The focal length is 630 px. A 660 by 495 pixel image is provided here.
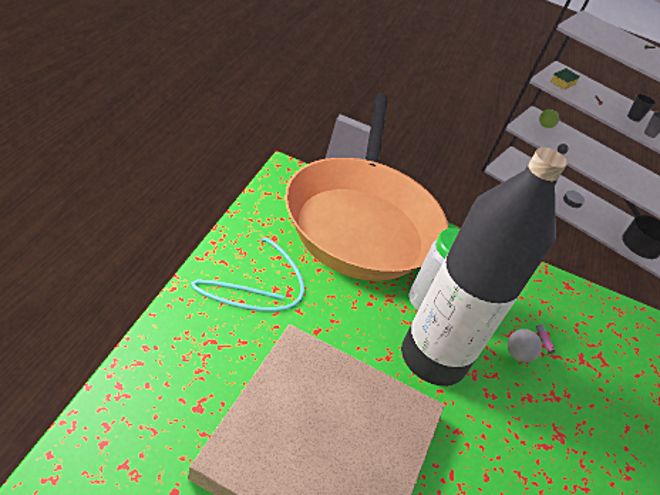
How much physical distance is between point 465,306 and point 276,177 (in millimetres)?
419

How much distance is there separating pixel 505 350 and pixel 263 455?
1.216ft

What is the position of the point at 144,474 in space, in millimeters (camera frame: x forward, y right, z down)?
(596, -177, 217)

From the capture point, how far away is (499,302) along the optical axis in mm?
652

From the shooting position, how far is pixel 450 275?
2.183ft

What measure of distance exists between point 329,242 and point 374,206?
0.122 metres

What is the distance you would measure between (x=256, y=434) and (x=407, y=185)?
0.490 meters

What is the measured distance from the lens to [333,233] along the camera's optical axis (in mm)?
901

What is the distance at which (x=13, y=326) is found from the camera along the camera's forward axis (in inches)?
65.75

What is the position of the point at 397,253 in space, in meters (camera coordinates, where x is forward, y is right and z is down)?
(0.903, 0.097, 0.009)

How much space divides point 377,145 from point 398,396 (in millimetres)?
450

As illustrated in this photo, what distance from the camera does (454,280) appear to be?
660mm

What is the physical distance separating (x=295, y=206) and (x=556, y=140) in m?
2.045

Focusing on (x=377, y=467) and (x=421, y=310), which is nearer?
(x=377, y=467)

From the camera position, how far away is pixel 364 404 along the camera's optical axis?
0.679m

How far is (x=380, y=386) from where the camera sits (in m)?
0.702

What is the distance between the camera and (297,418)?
0.647 metres

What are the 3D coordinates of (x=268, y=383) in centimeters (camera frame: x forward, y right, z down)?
(67.0, -6.6, 14.5)

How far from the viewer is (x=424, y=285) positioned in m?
0.804
